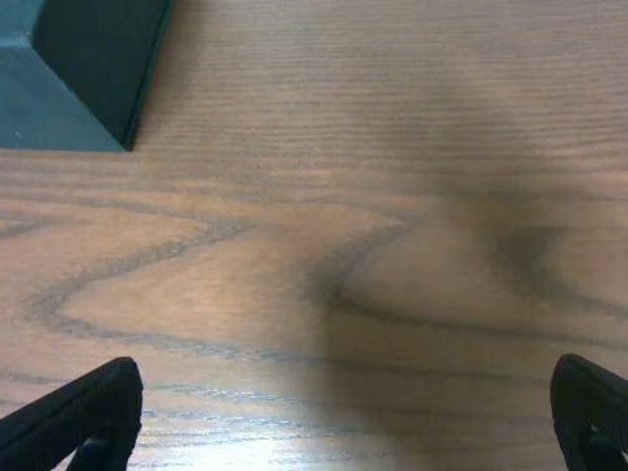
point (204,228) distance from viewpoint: 22.5 cm
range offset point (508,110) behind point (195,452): 4.7 cm
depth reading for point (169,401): 19.5 cm
